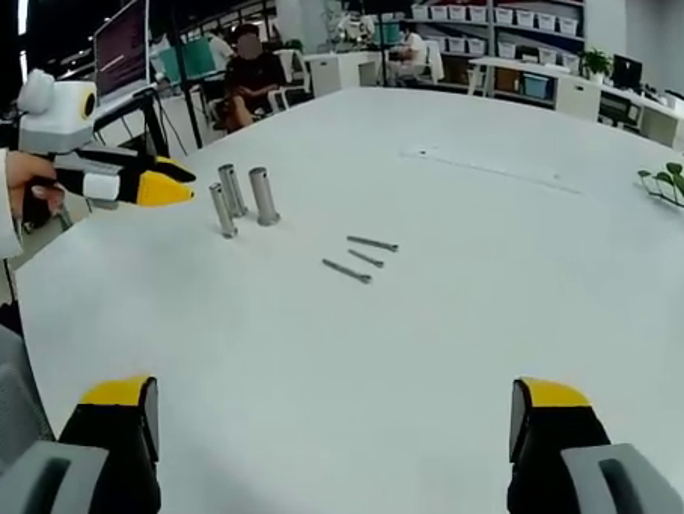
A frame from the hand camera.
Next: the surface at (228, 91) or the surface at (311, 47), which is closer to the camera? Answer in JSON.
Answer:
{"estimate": "surface at (228, 91)"}
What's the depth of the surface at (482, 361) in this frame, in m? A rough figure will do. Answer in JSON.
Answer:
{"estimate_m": 0.20}
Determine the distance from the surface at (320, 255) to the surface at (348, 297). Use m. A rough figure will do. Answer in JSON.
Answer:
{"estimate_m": 0.06}
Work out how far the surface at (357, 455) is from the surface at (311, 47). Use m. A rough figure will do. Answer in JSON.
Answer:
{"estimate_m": 6.14}
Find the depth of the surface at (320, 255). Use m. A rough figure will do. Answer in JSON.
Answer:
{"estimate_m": 0.31}
